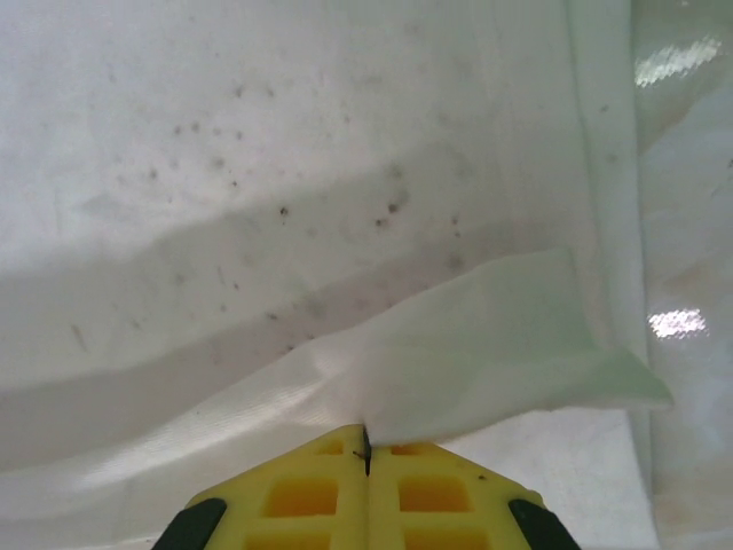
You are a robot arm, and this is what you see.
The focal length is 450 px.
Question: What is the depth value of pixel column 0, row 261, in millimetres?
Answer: I'd estimate 184 millimetres.

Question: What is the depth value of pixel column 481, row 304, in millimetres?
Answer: I'd estimate 122 millimetres.

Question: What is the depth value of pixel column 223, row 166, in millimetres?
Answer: I'd estimate 139 millimetres.

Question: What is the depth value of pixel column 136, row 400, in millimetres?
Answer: I'd estimate 195 millimetres.

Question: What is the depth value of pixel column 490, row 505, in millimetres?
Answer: I'd estimate 61 millimetres.

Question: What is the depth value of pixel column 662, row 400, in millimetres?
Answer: I'd estimate 130 millimetres.

